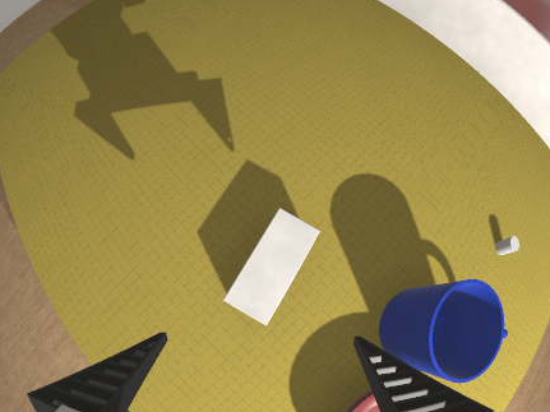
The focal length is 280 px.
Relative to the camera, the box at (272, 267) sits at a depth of 216 millimetres.
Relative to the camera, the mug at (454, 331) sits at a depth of 227 millimetres.
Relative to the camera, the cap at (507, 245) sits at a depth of 261 millimetres.
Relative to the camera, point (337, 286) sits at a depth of 263 millimetres.
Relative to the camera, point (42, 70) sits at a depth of 352 millimetres.
